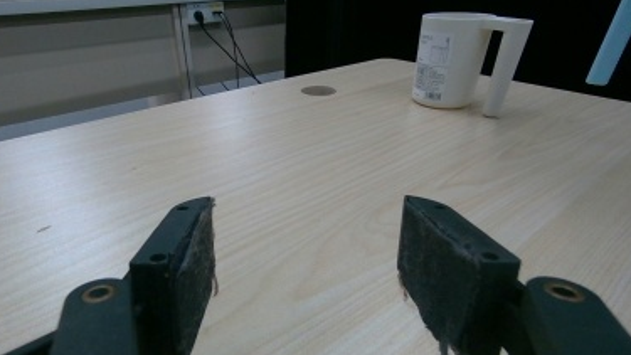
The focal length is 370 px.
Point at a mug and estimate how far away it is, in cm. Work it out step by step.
Position in the image: (450, 59)
Edges: (418, 55), (516, 69)
Size in pixels = sqrt((516 - 418)^2 + (69 - 55)^2) = 99 px
Physical size: about 9.9 cm
Distance = focal length * physical size / size in pixels = 370 * 9.9 / 99 = 37.0 cm
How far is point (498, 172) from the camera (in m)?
0.295
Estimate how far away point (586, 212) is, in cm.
24.6
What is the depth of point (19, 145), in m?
0.349
